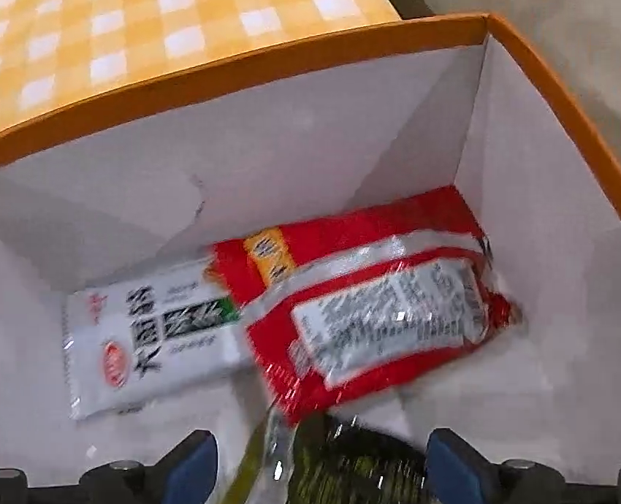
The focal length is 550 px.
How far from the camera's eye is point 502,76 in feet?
0.623

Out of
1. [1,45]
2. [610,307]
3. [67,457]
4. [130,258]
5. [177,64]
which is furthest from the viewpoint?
[1,45]

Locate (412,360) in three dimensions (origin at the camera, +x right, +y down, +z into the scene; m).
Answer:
(0.040, 0.043, 0.211)

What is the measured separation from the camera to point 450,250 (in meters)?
0.230

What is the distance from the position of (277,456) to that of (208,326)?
0.222 ft

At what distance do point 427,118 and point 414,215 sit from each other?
0.048 meters

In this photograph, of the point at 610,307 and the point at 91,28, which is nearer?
the point at 610,307

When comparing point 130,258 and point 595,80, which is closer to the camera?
point 130,258

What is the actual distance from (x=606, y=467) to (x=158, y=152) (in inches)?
8.28

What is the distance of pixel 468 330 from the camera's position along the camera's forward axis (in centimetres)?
21.7

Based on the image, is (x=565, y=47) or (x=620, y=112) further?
(x=565, y=47)

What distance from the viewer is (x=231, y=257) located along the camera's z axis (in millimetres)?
241

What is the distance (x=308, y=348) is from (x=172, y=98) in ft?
0.341

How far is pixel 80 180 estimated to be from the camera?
0.645ft

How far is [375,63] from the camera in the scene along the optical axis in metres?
0.192

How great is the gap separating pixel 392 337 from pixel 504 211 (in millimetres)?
76

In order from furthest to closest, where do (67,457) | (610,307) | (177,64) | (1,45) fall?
(1,45) > (177,64) > (67,457) > (610,307)

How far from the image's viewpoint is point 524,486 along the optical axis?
0.279 ft

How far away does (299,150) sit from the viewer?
0.222 metres

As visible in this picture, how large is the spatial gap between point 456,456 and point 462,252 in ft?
0.442

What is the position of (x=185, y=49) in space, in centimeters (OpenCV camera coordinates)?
(-8.7, -14.3, 35.6)

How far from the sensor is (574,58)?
42.5 centimetres

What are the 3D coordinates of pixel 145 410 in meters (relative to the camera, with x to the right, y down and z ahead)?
(-0.075, 0.070, 0.230)
